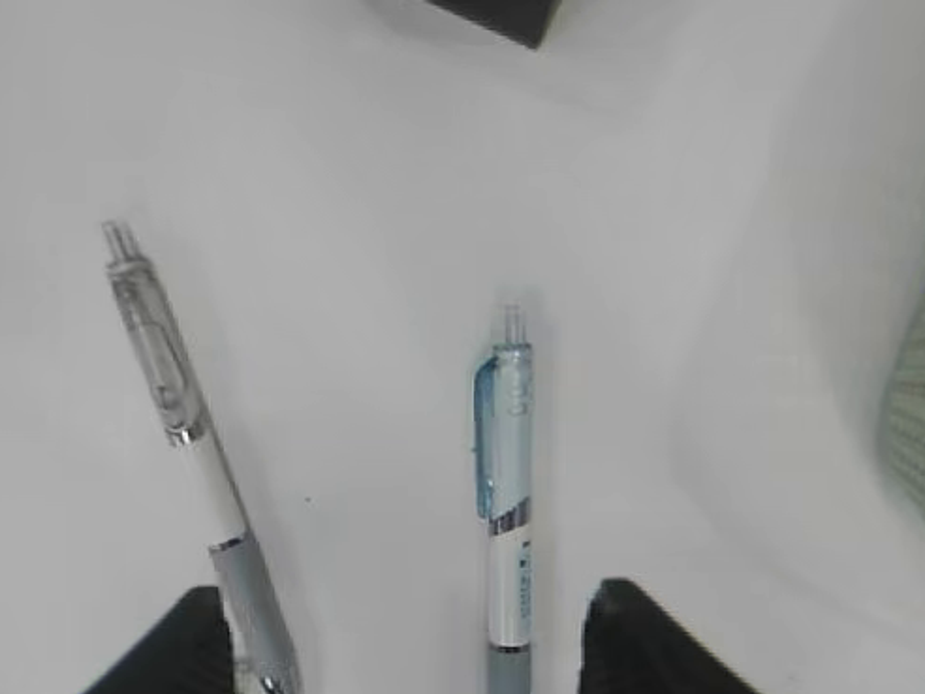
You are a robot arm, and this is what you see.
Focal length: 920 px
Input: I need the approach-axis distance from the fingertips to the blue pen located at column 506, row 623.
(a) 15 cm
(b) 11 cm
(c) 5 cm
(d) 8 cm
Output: (b) 11 cm
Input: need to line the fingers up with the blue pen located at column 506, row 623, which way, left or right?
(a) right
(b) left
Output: (a) right
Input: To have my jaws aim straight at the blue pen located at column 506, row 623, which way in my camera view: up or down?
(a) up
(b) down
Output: (b) down
